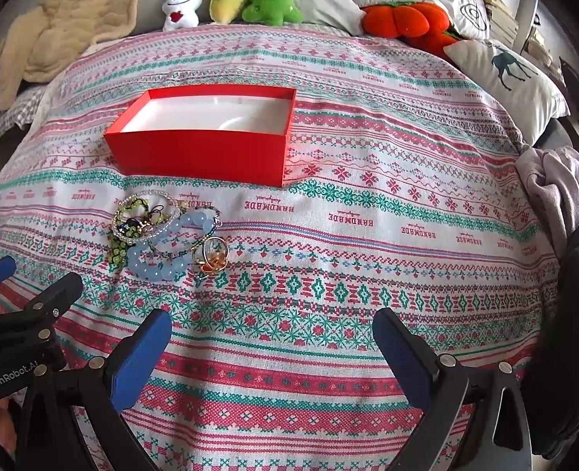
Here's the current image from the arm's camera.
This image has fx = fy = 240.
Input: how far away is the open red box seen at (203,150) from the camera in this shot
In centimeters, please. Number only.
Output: 18.3
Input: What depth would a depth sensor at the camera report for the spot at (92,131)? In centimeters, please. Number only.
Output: 22.4
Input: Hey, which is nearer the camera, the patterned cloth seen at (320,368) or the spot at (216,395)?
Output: spot at (216,395)
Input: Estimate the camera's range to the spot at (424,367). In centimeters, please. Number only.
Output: 6.2
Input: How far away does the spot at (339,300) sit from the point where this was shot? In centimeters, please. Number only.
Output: 16.6
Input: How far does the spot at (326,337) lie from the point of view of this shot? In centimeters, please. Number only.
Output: 14.6
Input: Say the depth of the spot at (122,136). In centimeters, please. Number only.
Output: 16.8
